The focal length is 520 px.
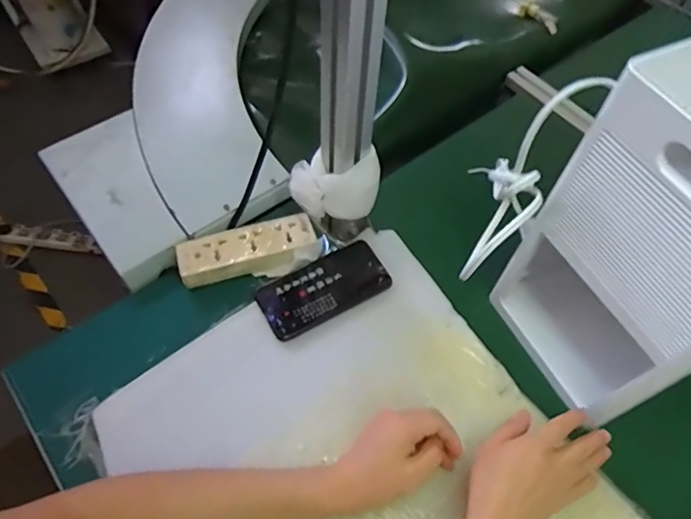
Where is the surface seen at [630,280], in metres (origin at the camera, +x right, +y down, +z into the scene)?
(0.245, 0.018, 0.448)

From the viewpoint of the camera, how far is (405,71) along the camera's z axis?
2.709ft

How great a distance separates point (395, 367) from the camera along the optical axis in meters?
0.599

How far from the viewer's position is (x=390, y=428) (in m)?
0.490

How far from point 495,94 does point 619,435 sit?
2.038 feet

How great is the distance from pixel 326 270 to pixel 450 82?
16.56 inches

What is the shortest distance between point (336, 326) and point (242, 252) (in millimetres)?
147

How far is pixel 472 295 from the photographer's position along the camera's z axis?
2.475ft

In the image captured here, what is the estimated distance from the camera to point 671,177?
380mm

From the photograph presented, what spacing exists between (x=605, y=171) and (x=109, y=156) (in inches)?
23.93

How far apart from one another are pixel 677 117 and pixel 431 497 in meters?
0.407

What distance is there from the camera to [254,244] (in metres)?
0.652

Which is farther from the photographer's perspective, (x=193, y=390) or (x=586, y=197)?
(x=193, y=390)

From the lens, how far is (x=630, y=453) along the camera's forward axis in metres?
0.897

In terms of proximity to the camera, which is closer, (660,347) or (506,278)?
(660,347)

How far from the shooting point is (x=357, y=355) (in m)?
0.605

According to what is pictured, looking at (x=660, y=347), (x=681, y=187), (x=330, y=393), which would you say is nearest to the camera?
(x=681, y=187)

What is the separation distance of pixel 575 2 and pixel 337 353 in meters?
0.906

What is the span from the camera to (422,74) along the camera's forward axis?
0.840 m

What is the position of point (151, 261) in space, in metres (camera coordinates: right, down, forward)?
(-0.238, 0.002, 0.642)

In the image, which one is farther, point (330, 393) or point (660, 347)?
point (330, 393)

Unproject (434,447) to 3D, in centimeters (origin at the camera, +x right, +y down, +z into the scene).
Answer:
(8.4, 17.8, 49.4)

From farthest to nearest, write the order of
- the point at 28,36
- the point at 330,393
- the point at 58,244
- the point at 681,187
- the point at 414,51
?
the point at 28,36 > the point at 58,244 > the point at 414,51 > the point at 330,393 > the point at 681,187
